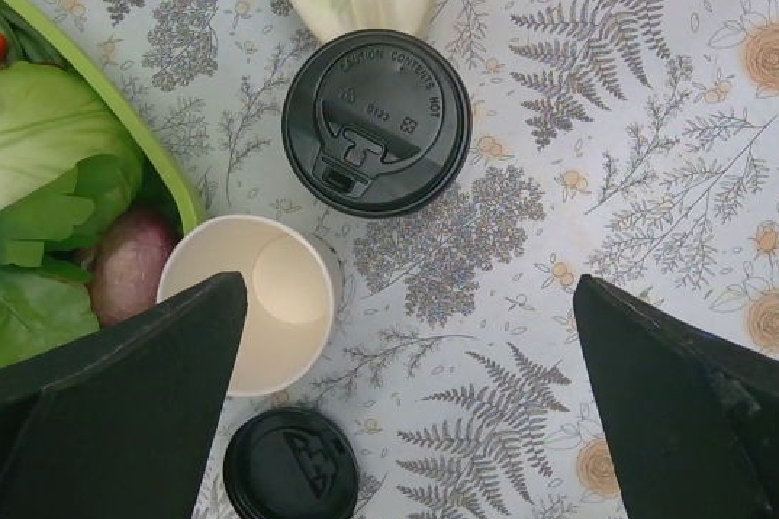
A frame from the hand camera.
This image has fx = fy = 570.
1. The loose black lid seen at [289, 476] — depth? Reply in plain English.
Maybe 37.8 cm.
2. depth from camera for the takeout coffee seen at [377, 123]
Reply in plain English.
The camera is 26.2 cm from the takeout coffee seen at [377, 123].
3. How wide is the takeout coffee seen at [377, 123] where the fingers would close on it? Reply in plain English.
About 8.8 cm, judging by the image.
